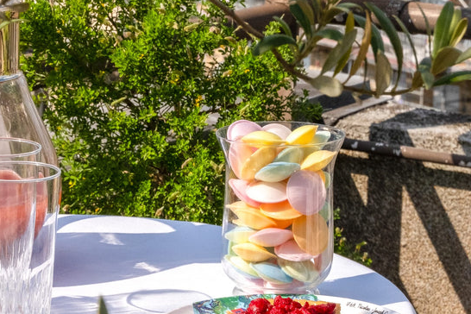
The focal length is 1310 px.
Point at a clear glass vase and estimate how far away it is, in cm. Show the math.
Location: (279, 204)
Endpoints: (277, 292), (280, 122)
Size in pixels = sqrt((280 - 277)^2 + (292 - 122)^2) = 170 px
True size: about 14.9 cm
Depth = focal length * true size / size in pixels = 1310 * 14.9 / 170 = 114.8 cm
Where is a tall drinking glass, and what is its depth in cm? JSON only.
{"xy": [15, 254], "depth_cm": 99.3}
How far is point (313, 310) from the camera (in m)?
1.050
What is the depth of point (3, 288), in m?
0.997
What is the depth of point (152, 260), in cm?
126.1
